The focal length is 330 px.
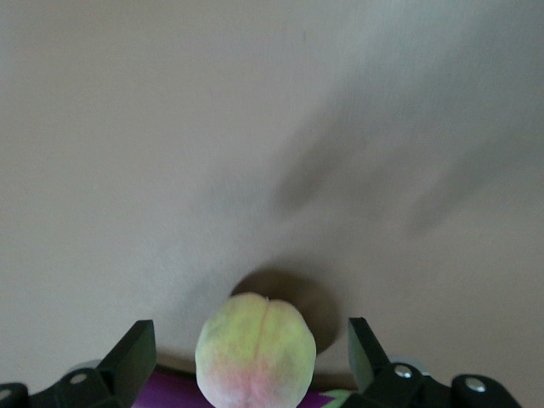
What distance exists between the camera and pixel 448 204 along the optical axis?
7.91 inches

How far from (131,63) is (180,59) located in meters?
0.036

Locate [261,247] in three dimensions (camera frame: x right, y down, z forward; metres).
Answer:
(-0.009, 0.030, 0.235)

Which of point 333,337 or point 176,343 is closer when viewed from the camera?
point 333,337

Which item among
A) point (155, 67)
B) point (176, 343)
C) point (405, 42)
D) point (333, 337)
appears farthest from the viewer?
point (176, 343)

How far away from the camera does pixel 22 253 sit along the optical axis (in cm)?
28.3

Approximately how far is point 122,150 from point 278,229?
127 millimetres

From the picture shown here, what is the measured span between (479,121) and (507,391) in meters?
0.146

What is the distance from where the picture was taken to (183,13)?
0.669ft

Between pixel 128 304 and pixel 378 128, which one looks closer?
pixel 378 128

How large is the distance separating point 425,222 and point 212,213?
143 millimetres

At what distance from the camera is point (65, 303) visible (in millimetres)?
289

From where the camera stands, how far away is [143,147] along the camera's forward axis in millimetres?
234

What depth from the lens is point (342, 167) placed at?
0.685 feet

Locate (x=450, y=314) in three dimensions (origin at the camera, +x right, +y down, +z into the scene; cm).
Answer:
(11.8, 7.3, 21.9)

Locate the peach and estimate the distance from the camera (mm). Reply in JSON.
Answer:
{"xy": [255, 350], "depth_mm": 196}

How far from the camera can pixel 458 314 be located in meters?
0.218

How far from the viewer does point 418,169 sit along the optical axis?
0.199 meters
